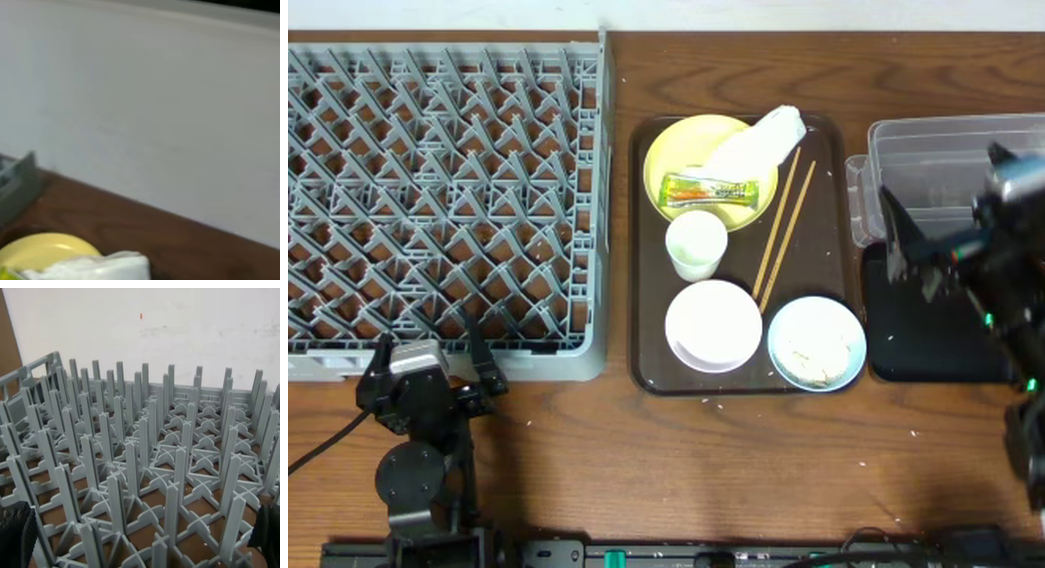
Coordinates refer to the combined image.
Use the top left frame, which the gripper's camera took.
Between pixel x=89, y=117 and the plate seen at x=41, y=263, the one that lies farther from the camera is pixel x=89, y=117.
The picture puts pixel x=55, y=279 at a depth of 45.2cm.
Pixel x=277, y=138 is at a depth of 51.0cm.
Pixel x=41, y=67 sits 61.3cm from the camera.
The range from the camera to pixel x=136, y=9 is 51.1cm.
Seen from the camera, pixel x=229, y=166 lies at a depth of 55.7cm.
